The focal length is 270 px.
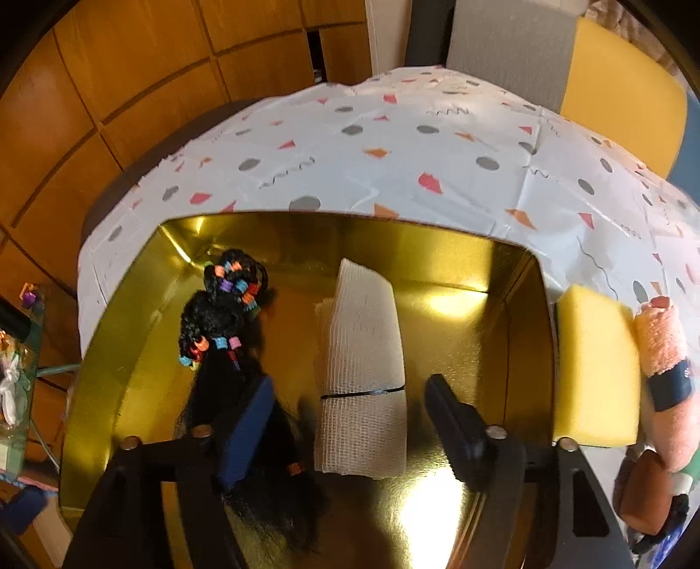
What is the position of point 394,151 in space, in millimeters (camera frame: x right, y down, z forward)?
(52, -172, 263)

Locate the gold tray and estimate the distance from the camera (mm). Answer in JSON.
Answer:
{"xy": [532, 307], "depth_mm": 116}

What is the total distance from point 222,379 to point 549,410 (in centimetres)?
15.7

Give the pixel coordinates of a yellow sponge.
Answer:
[593, 368]

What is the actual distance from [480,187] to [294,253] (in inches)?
7.33

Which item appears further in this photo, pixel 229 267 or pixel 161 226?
pixel 161 226

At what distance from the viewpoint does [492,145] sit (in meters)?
0.262

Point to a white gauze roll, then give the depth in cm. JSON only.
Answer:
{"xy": [361, 372], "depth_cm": 11.2}

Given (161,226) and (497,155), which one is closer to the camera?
(161,226)

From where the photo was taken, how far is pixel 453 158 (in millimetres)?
248

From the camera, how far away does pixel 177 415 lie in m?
0.151

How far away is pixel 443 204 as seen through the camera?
8.30 inches

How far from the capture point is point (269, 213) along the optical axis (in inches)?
6.21

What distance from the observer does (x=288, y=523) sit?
109 mm

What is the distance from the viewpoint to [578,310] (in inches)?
4.86

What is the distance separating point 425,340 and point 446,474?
0.266 ft

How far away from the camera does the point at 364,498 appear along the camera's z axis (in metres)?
0.117

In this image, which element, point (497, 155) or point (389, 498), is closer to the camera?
point (389, 498)

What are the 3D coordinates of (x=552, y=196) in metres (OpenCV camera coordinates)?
(0.225, -0.120, 0.214)

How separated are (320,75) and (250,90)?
346 mm
